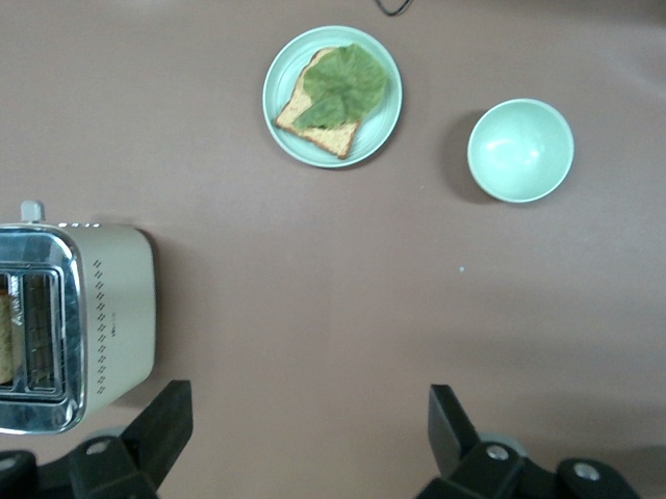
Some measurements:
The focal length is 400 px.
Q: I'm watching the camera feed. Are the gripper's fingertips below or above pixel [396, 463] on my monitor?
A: above
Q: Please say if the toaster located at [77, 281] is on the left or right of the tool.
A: left
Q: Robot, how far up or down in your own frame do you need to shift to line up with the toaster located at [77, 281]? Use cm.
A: up 0.4 centimetres
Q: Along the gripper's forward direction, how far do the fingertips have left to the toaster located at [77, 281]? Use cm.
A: 30.1 centimetres
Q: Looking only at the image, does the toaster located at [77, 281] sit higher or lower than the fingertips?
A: higher
